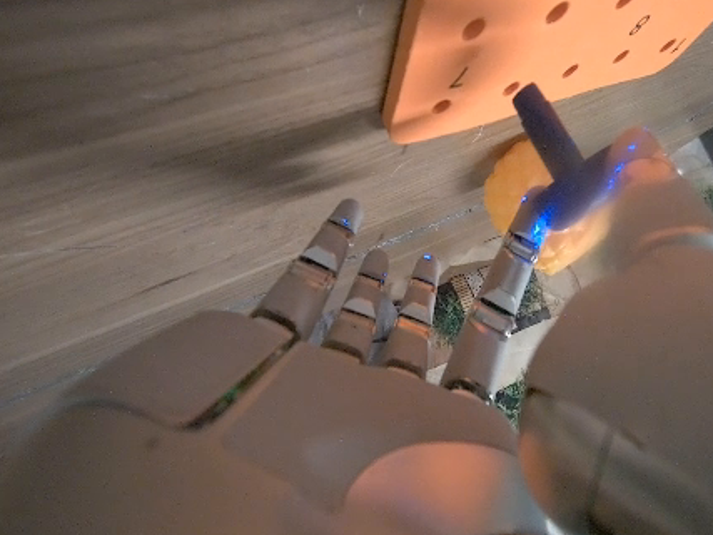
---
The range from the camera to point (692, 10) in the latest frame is 17.0 centimetres.
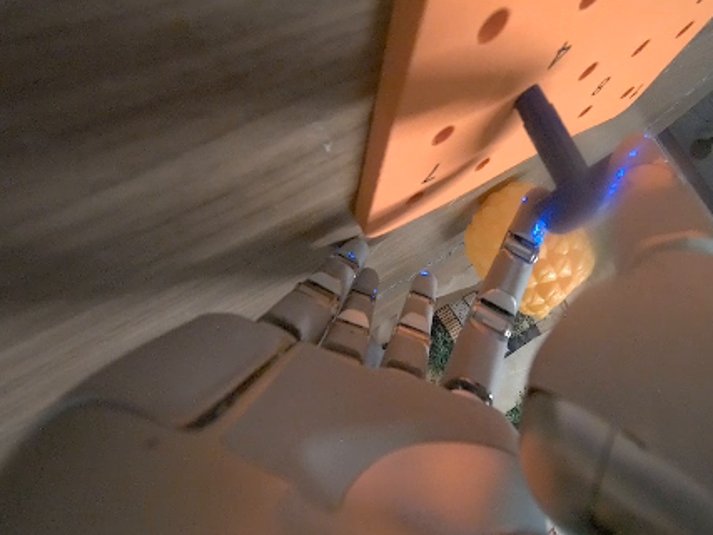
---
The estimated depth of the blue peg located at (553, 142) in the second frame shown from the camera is 11.8 centimetres.
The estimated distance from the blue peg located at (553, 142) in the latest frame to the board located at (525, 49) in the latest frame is 2.9 centimetres.
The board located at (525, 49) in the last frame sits 10.6 centimetres from the camera.
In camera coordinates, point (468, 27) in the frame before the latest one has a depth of 13.2 centimetres.
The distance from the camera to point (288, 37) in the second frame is 8.1 centimetres.
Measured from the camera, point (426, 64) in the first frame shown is 14.3 centimetres away.
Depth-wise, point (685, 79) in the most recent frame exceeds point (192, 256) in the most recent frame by 19.9 centimetres.
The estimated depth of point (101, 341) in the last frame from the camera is 15.1 centimetres.
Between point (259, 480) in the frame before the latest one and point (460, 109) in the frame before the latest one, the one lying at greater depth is point (460, 109) in the frame before the latest one.
